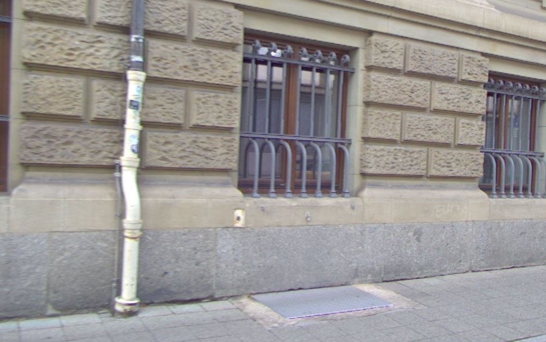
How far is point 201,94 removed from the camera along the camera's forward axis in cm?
512

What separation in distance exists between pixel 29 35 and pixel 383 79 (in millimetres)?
3614

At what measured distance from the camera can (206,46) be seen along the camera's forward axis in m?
5.16

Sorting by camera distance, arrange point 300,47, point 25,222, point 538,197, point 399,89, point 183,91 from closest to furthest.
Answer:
1. point 25,222
2. point 183,91
3. point 300,47
4. point 399,89
5. point 538,197

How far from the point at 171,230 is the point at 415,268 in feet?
10.0

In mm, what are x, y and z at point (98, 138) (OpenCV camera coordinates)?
(-1499, -266, 4710)

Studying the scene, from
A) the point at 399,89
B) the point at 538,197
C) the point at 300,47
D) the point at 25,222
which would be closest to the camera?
the point at 25,222

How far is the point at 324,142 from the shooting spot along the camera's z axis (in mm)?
6668

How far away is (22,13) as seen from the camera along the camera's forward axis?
14.9 ft

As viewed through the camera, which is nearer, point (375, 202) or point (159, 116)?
point (159, 116)

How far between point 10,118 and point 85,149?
2.02ft

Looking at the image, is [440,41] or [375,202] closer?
[375,202]

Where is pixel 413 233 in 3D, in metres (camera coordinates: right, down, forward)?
(1.64, 0.70, 6.29)

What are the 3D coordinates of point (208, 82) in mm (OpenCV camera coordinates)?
(-610, -809, 5202)

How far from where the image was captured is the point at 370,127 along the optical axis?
609cm

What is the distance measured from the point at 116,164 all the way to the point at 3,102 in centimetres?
105

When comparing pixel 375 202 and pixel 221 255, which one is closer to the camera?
pixel 221 255

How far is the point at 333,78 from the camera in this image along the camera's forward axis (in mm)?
6459

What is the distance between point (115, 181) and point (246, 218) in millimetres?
1294

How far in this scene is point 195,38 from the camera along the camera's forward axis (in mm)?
5100

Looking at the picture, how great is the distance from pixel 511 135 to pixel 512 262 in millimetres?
2138

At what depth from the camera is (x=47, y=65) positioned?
4.57 metres

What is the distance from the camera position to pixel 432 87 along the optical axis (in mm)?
6490
